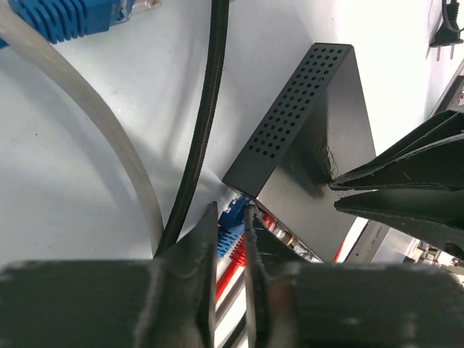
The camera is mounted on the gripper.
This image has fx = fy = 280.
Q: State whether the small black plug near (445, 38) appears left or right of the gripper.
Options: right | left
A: right
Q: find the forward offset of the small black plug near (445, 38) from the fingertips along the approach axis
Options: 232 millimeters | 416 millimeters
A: 232 millimeters
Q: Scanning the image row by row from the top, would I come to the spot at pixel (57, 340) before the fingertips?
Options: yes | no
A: no
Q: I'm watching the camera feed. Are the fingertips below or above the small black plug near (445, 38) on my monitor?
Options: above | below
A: below
